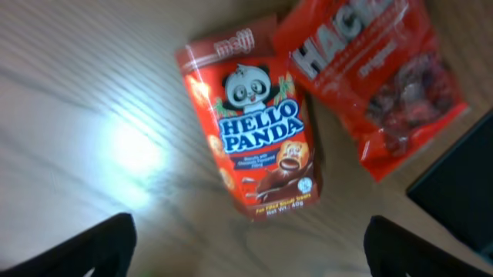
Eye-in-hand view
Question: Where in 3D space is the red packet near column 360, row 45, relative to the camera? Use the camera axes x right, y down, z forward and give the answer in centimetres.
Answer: 7.3, -6.2, 16.3

